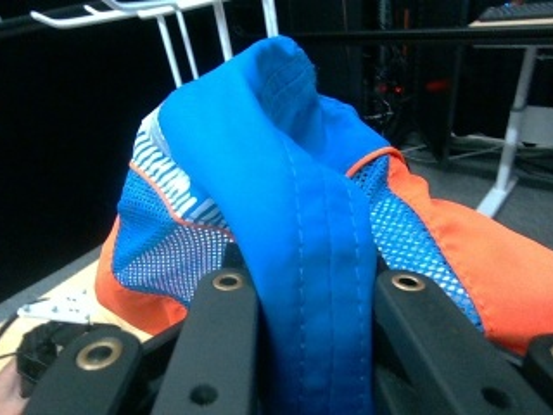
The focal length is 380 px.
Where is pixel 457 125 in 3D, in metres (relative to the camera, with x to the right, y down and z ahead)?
(1.001, -0.458, 2.132)

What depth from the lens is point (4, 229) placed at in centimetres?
121.9

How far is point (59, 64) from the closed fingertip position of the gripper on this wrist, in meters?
1.335

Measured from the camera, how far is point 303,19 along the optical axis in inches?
67.23

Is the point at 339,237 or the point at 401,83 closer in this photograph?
the point at 339,237

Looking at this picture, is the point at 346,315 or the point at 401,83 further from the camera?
the point at 401,83

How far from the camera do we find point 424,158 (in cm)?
201.4

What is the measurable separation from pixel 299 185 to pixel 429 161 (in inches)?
81.25

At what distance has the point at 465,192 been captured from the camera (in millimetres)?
1708

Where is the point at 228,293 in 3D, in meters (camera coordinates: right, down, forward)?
(-0.009, 0.017, 0.073)

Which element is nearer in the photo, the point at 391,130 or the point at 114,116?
the point at 114,116

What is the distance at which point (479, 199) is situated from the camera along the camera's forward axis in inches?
65.14

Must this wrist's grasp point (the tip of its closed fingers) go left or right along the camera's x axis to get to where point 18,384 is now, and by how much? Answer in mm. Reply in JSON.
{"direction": "left", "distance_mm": 299}

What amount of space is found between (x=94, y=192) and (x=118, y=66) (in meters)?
0.472

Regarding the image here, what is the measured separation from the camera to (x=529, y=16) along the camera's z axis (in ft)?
3.824

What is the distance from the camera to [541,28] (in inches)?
34.22

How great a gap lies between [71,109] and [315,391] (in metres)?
1.401

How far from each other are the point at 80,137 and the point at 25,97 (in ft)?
0.684

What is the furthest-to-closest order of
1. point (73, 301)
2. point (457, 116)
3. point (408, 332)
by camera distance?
1. point (457, 116)
2. point (73, 301)
3. point (408, 332)

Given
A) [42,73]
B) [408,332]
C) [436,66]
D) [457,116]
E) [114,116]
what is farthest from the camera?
[457,116]

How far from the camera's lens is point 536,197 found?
5.227ft

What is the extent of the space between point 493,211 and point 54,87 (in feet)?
5.447

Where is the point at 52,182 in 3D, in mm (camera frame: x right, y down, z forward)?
(-785, -88, 1270)

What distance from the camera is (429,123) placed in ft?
6.359

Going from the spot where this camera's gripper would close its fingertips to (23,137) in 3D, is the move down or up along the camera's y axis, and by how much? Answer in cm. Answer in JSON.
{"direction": "up", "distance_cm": 23.4}

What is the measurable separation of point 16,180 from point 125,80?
0.502m

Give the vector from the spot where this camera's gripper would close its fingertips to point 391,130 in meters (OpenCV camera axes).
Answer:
(0.602, -0.417, 1.905)
